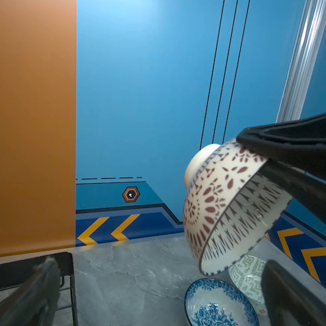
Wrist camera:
<question>Distance between end-effector fingertips and the white-blue floral bowl seen at (221, 309), in centimeters?</question>
<answer>Looks like 37.1 centimeters.</answer>
